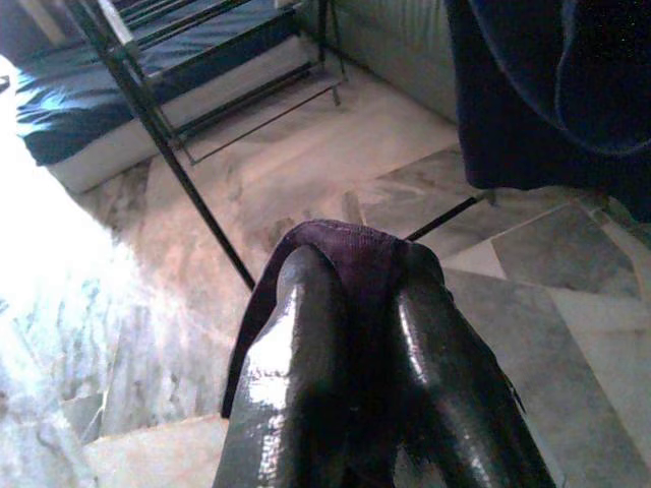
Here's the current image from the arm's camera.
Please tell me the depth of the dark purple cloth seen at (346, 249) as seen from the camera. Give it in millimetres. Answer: approximately 78 millimetres
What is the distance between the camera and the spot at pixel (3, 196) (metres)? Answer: approximately 1.195 metres
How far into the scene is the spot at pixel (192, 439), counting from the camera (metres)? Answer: approximately 0.703 metres
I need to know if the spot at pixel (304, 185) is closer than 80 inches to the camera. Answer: yes
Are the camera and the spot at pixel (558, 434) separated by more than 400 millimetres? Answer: yes
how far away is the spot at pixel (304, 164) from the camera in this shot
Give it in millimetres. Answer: approximately 1024 millimetres
